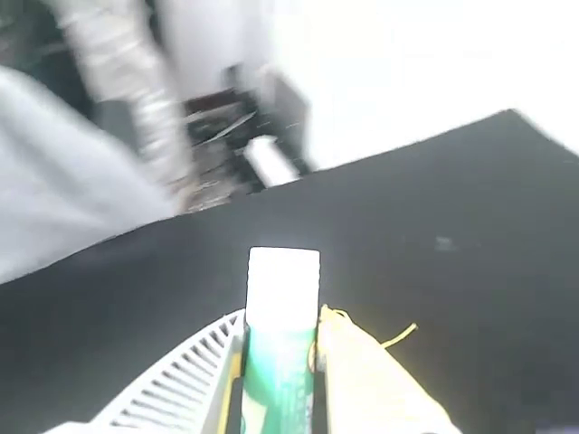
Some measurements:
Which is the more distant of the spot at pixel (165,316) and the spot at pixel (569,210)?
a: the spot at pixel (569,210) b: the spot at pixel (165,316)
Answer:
a
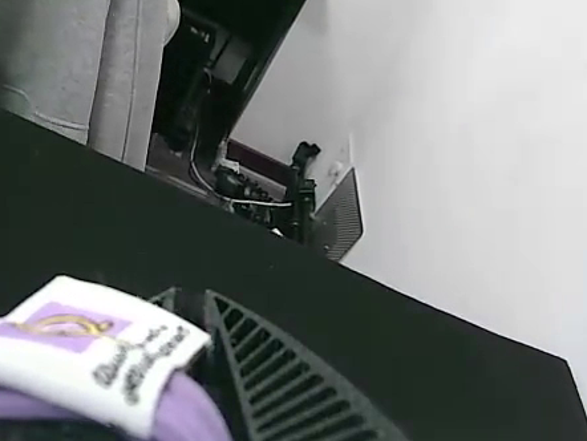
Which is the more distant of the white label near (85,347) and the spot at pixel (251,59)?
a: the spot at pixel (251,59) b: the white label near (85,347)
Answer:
a
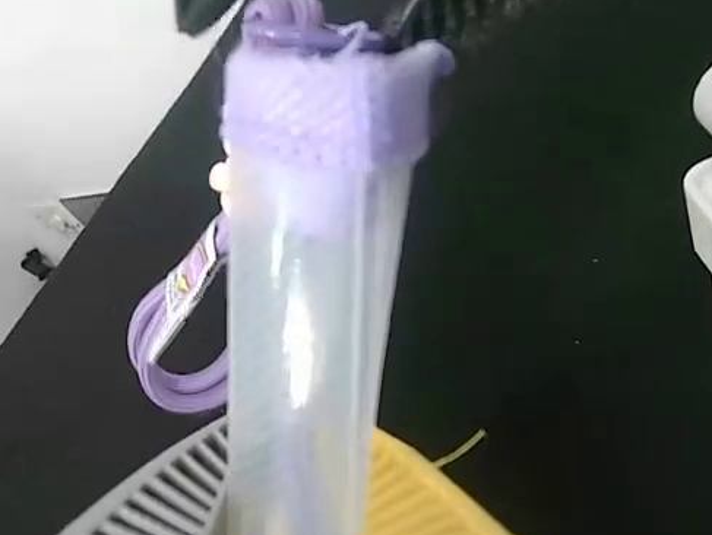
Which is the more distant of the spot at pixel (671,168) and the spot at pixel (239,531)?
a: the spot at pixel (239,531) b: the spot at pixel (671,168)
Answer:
b
